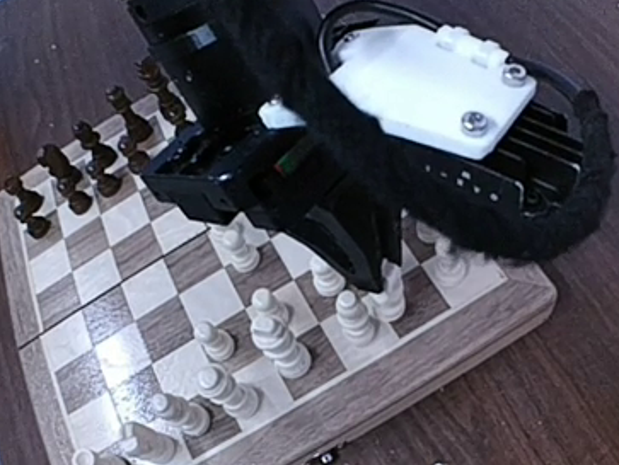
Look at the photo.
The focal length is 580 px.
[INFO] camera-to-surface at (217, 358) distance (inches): 11.7
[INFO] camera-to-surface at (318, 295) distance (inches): 12.0
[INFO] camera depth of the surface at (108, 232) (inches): 14.2
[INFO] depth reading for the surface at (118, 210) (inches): 14.5
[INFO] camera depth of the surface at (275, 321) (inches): 10.1
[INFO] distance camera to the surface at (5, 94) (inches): 20.6
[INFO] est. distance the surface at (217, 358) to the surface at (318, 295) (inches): 2.5
